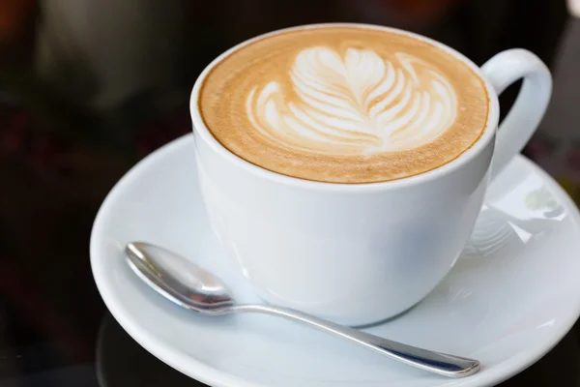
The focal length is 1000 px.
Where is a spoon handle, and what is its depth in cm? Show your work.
Location: (377, 343)
Edges: (234, 307), (474, 372)
Apparent span = √((474 - 234)² + (372 - 307)²) = 249 px
Actual span ≈ 7.5 cm
Depth = focal length × actual span / apparent span = 1000 × 7.5 / 249 = 30.1 cm
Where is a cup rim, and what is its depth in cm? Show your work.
Location: (329, 185)
Edges: (192, 121), (497, 124)
Apparent span = √((497 - 192)² + (124 - 121)²) = 305 px
Actual span ≈ 9.1 cm
Depth = focal length × actual span / apparent span = 1000 × 9.1 / 305 = 29.8 cm
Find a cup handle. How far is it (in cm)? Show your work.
Location: (523, 103)
Edges: (493, 178), (524, 49)
Apparent span = √((524 - 493)² + (178 - 49)²) = 133 px
Actual span ≈ 4.6 cm
Depth = focal length × actual span / apparent span = 1000 × 4.6 / 133 = 34.6 cm
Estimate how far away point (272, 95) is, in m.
0.332
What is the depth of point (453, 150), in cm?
30.4
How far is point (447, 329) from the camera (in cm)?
33.0
